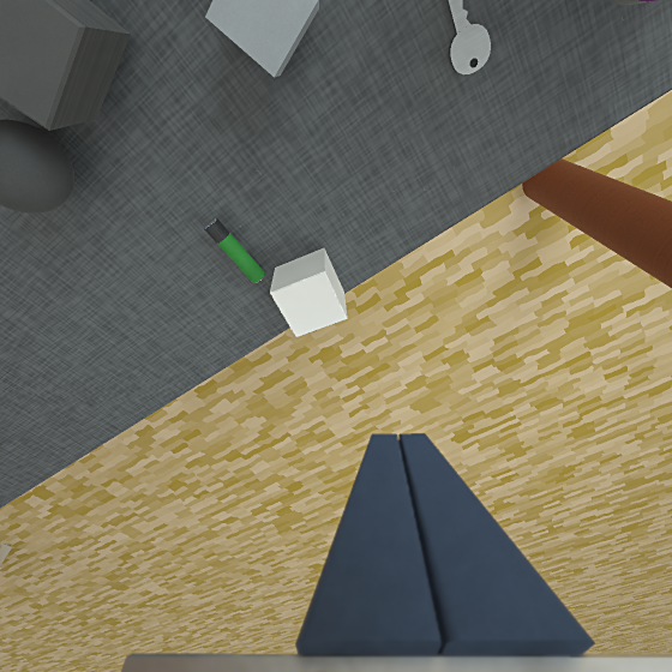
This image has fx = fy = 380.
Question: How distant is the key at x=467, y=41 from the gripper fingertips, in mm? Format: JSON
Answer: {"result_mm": 193}

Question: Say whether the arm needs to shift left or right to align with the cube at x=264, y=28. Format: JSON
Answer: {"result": "left"}

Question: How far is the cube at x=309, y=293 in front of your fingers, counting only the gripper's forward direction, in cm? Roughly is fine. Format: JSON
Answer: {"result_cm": 13}

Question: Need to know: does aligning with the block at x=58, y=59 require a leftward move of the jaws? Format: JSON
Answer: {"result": true}

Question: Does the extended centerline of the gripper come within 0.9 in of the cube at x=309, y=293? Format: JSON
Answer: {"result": false}

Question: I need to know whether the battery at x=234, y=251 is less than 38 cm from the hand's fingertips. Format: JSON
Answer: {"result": true}

